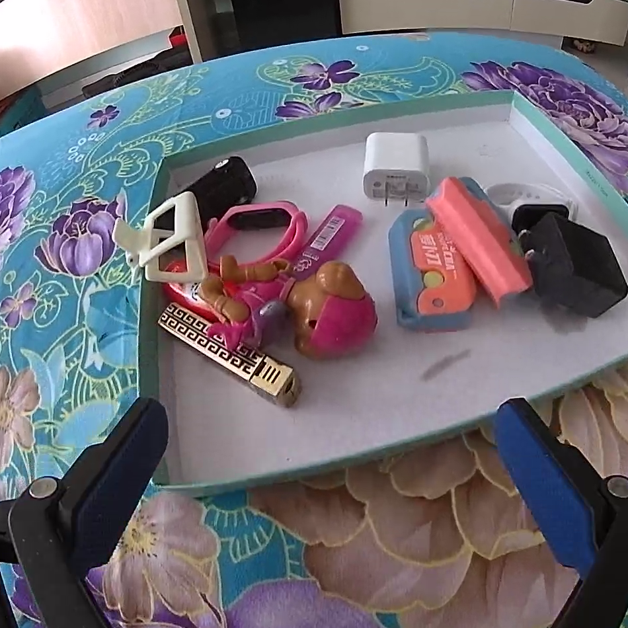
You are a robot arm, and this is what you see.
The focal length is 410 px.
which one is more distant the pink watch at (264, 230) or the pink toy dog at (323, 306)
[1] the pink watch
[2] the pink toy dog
[1] the pink watch
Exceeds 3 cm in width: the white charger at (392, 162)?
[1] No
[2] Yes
[2] Yes
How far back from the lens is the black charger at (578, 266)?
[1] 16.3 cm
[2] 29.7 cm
[1] 16.3 cm
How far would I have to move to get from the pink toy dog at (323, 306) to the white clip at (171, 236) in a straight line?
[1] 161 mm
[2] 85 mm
[2] 85 mm
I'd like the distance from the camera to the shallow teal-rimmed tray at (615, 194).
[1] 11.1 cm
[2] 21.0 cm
[2] 21.0 cm
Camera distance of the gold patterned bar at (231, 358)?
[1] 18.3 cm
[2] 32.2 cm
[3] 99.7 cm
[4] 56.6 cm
[1] 18.3 cm
